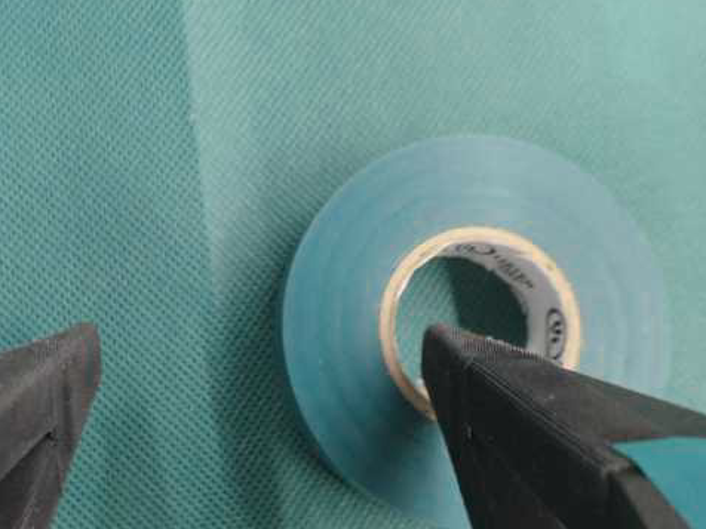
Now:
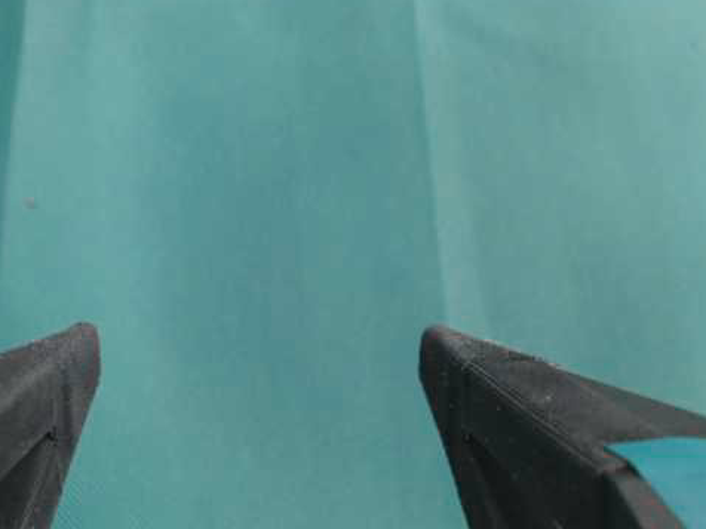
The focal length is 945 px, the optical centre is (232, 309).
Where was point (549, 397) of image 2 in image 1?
on the gripper
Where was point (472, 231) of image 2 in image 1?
[253, 125]
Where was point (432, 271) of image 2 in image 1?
[189, 199]
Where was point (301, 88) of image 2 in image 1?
out of view
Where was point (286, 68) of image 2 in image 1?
out of view
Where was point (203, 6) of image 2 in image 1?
out of view
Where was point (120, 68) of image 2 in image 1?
out of view
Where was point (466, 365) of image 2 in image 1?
on the gripper
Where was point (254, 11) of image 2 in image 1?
out of view
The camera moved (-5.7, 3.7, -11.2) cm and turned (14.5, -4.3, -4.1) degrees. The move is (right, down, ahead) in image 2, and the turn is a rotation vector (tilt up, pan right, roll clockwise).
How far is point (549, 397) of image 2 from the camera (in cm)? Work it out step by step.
In image 1: it moves with the camera, so can't triangulate
Estimated depth: about 11.6 cm
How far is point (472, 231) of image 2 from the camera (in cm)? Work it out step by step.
In image 1: (253, 125)
Lens distortion: small
Without the rotation = (253, 125) rotated by (-14.5, 4.3, 4.1) degrees = (328, 371)
Shift in x = 328 - 472 = -144 px
Pixels from centre = 328 - 232 = 96 px
Depth = (focal length * move right - pixels from centre * move ahead) / shift = (945 * (-5.7) - 96 * (-11.2)) / (-144) = (-5386.5 - (-1075.2)) / (-144) = -4311.3 / (-144) = 29.9 cm
